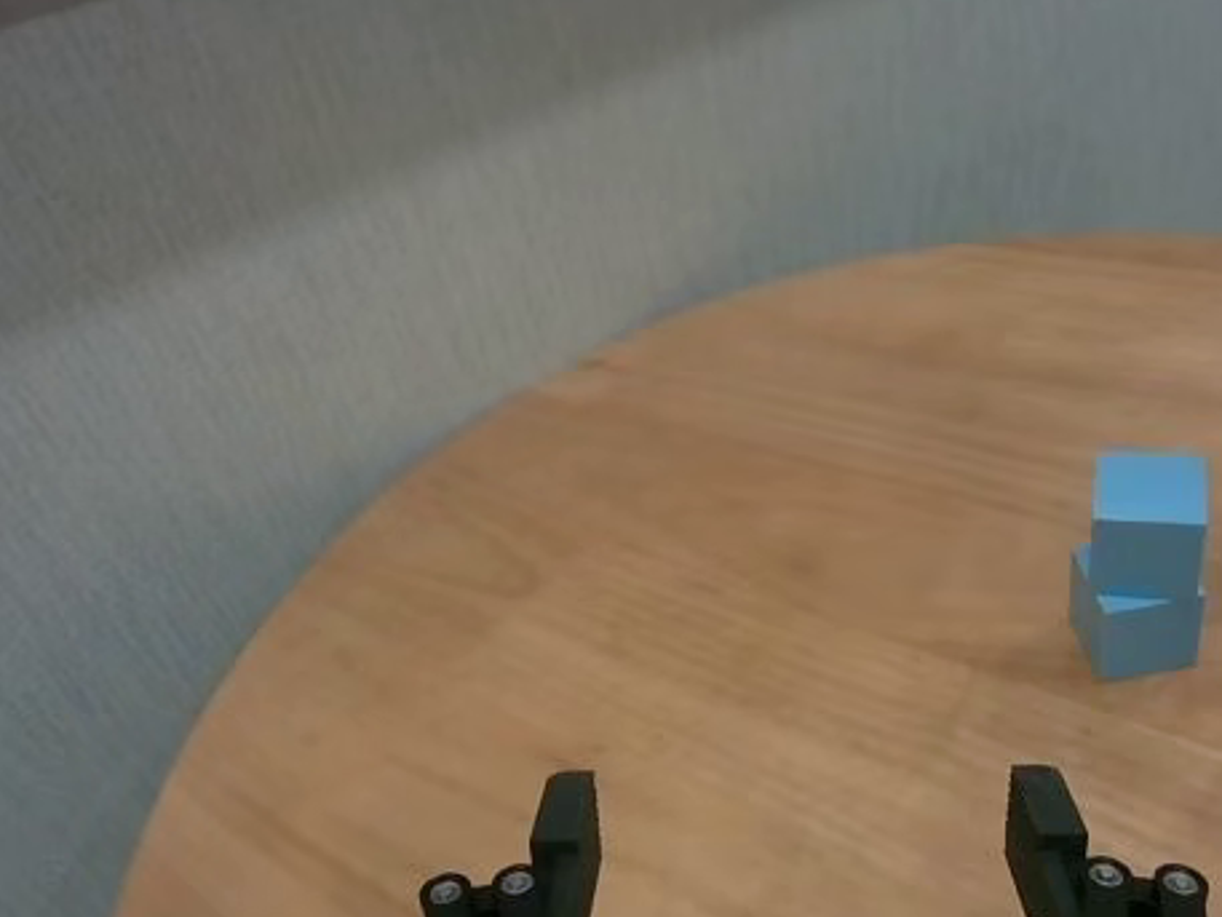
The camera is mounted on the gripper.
depth to the light blue block located at (1151, 498): 291 mm
the light blue block located at (1151, 498) measured width: 30 mm
